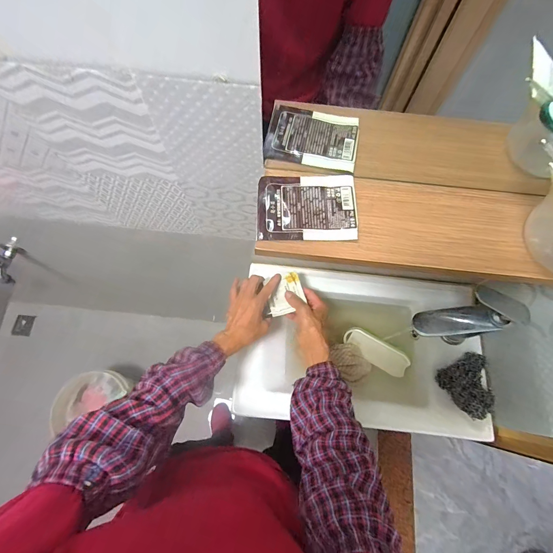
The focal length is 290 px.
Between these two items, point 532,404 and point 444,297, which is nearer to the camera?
point 532,404

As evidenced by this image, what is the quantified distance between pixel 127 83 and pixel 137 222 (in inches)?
11.20

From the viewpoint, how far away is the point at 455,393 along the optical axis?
0.533 metres

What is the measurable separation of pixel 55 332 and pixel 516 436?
5.647 feet

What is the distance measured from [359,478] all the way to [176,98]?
450mm

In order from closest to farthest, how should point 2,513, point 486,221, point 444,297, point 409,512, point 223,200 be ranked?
point 2,513
point 486,221
point 223,200
point 444,297
point 409,512

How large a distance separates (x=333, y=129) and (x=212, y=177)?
0.543ft

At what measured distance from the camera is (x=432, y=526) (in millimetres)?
1070

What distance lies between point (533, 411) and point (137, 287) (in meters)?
1.597

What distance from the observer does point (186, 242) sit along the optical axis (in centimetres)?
160.2

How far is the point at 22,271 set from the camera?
1.257 metres

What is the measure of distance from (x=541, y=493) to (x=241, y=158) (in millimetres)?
1564

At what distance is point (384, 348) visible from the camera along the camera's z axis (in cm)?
62.2

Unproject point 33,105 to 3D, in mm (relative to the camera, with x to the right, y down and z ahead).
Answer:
(-254, -179, 304)

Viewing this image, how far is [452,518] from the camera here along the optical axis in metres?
1.073

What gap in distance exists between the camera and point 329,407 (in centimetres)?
40.5

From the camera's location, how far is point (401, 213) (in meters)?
0.322

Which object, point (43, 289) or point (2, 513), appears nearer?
point (2, 513)

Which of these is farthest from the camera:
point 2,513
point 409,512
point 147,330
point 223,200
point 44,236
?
point 147,330

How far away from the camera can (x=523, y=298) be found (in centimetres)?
50.0

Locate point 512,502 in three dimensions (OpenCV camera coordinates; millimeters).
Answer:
(871, 835, 1074)

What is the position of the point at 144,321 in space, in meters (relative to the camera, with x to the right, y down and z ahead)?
(-0.717, 0.243, 1.582)

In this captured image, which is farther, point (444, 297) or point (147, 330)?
point (147, 330)
